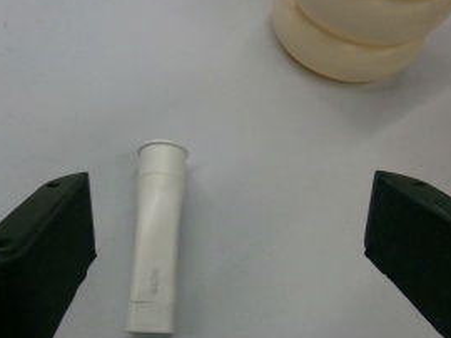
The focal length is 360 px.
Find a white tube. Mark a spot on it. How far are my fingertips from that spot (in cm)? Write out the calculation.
Where the fingertips would meet: at (233, 189), depth ≈ 11.4 cm
White tube: at (156, 238), depth ≈ 16.7 cm
Forward = object depth − fingertip depth = 16.7 − 11.4 = 5.3 cm
Right of the fingertips ≈ -3.1 cm
Down from the fingertips ≈ 2.6 cm
Distance = √(forward² + right² + down²) = √(5.3² + (-3.1)² + 2.6²) = 6.7 cm
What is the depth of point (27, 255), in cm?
6.5
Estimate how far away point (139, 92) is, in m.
0.232
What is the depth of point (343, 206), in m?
0.204
